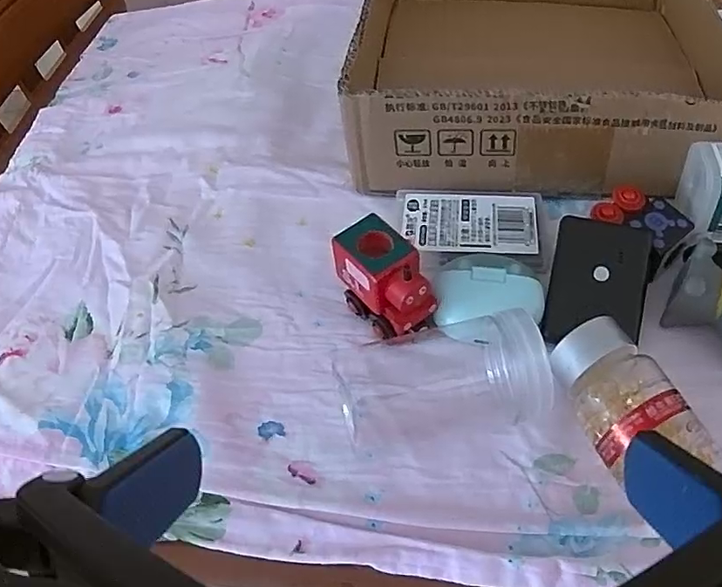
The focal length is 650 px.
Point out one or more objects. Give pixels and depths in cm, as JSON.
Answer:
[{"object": "cardboard box", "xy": [553, 133], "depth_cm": 34.0}, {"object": "pink cloth", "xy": [160, 237], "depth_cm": 38.6}]

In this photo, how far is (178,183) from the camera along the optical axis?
0.416 m

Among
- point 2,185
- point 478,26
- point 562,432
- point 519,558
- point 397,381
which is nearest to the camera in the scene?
point 519,558

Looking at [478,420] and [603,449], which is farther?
[478,420]

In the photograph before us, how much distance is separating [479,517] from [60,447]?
0.212 m

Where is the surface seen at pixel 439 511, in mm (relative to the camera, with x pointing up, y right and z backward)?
(-96, 33, -274)

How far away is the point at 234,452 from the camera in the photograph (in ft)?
0.981

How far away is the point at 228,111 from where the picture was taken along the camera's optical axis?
1.505 ft

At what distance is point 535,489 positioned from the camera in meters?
0.275

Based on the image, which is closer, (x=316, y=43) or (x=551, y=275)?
(x=551, y=275)

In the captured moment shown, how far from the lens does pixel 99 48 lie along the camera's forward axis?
1.819ft

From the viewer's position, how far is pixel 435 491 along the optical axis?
0.920 ft

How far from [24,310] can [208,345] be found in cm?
13.3

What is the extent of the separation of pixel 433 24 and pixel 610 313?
302 mm

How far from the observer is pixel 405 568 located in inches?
10.15

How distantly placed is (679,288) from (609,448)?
0.311ft

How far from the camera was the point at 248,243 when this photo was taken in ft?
1.249

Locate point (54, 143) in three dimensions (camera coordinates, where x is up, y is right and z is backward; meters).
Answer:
(0.116, -0.244, -0.465)
